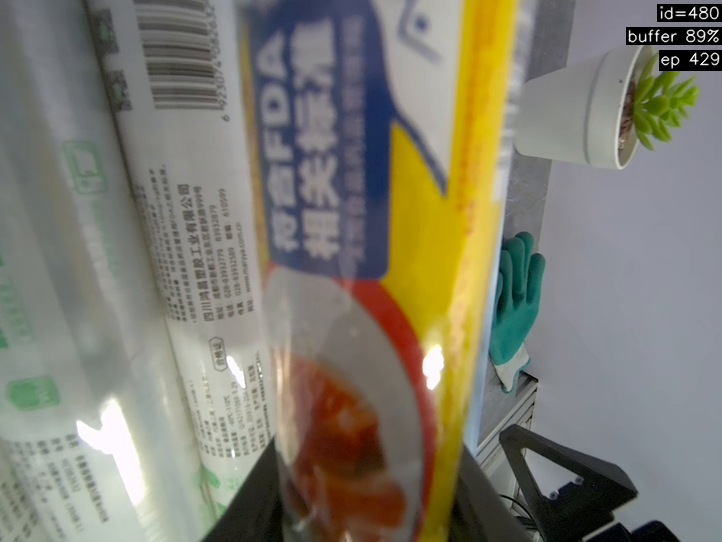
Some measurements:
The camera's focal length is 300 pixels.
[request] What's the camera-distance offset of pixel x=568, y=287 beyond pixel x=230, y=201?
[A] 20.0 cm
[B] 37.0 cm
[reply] [B]
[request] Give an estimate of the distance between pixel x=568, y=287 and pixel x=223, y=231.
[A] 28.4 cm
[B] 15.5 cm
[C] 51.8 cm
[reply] [C]
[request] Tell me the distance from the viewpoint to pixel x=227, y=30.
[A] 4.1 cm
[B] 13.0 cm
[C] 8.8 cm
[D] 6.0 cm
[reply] [C]
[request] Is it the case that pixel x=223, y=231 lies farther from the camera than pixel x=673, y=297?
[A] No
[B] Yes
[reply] [A]
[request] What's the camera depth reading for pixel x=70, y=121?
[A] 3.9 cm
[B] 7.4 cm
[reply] [B]
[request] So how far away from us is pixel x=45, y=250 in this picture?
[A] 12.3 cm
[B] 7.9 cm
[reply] [B]
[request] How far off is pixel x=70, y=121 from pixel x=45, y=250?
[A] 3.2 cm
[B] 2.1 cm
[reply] [A]
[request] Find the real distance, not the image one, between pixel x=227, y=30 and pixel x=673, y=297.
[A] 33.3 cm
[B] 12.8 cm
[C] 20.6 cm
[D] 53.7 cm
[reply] [D]
